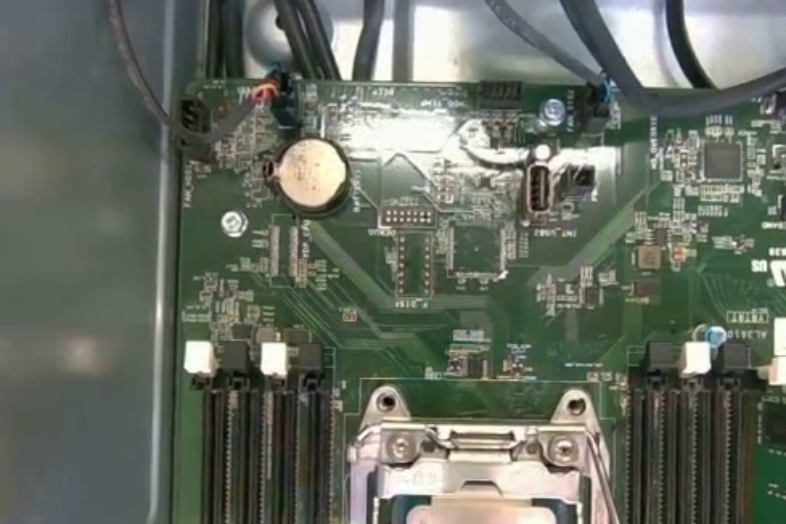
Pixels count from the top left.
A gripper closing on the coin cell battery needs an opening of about 2.4 centimetres.
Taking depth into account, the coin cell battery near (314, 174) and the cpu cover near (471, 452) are 9.2 centimetres apart.
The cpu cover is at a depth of 18.2 centimetres.
